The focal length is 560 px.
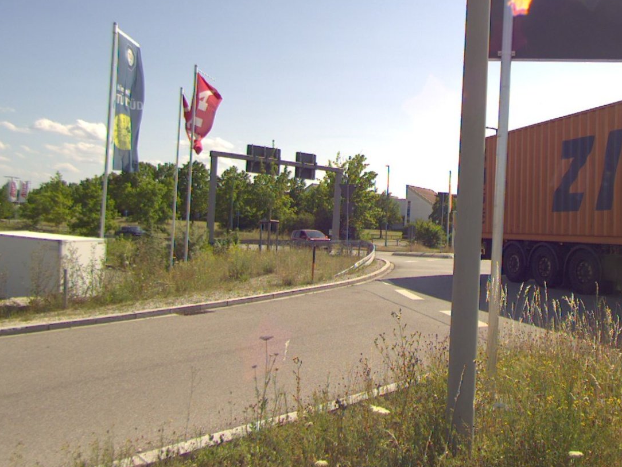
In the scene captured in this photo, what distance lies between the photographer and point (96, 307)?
920cm

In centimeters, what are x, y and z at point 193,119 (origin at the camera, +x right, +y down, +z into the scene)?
(-446, -421, 2230)

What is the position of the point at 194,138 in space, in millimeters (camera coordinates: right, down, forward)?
(-4303, -3404, 21596)

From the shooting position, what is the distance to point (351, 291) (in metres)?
11.0

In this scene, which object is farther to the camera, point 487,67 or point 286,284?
point 286,284

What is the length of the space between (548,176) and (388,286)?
489 cm

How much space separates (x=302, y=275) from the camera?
535 inches

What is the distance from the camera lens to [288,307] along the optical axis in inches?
359

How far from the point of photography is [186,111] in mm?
21855

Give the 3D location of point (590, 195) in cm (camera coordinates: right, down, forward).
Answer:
(608, -79, 1168)

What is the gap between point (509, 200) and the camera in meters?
14.7

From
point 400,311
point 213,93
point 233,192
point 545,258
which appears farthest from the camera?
point 233,192

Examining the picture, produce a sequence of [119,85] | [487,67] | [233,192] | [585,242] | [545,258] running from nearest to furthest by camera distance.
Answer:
[487,67] → [585,242] → [545,258] → [119,85] → [233,192]

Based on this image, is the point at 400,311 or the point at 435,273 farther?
the point at 435,273

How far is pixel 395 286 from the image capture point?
39.0 ft

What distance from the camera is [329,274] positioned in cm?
1389

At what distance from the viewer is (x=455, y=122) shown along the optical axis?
3.02 m

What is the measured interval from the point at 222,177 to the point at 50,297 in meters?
65.5

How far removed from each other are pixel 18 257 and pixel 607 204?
13424 mm

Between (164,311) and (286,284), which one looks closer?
(164,311)

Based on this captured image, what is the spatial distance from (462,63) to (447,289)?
29.8 feet

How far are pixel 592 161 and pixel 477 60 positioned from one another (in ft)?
33.1

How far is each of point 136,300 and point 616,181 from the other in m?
9.40
